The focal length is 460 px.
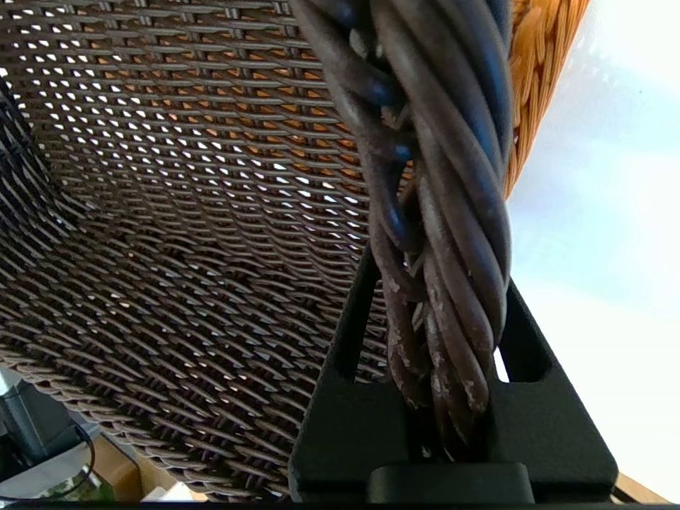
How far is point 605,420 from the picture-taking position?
0.324 metres

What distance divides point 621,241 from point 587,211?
0.093 feet

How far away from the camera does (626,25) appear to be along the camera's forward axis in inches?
9.13

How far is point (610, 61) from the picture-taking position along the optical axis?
24.2 cm

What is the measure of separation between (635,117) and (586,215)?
64mm

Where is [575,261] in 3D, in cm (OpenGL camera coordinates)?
(15.8, -0.5, -29.4)

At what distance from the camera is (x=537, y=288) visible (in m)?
0.316

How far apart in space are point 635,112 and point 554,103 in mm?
45

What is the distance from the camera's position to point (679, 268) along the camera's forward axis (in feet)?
0.850

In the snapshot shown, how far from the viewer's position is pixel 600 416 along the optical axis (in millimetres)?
324

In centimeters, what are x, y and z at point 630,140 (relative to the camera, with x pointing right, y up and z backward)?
(16.8, 6.6, -25.0)

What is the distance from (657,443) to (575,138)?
22.8cm

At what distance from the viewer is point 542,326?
0.324m

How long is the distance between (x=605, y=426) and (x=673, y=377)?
0.066m

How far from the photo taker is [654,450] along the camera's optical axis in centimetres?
31.0

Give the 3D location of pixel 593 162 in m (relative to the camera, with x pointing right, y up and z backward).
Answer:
(0.155, 0.057, -0.266)

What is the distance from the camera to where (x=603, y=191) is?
26.8 centimetres
